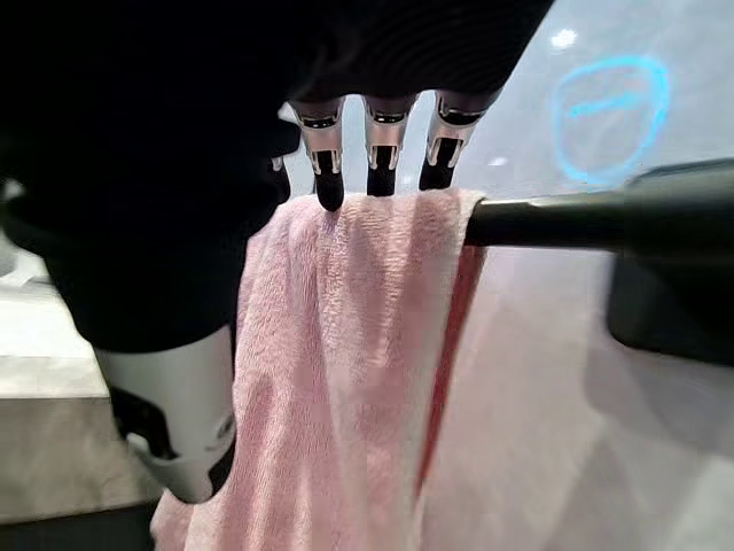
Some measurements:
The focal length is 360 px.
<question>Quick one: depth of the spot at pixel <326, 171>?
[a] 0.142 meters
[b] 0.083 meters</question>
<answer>[a]</answer>
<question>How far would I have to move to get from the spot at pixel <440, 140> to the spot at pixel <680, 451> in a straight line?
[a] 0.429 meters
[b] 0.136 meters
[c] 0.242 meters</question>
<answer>[b]</answer>
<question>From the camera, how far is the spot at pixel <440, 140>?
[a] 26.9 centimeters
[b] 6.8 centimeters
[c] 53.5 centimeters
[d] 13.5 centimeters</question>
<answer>[d]</answer>
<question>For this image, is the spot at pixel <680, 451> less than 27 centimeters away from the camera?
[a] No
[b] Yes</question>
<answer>[b]</answer>
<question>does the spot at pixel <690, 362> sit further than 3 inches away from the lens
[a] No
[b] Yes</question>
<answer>[b]</answer>
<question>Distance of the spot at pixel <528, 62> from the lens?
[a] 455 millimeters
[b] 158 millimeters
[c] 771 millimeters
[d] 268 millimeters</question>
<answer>[d]</answer>
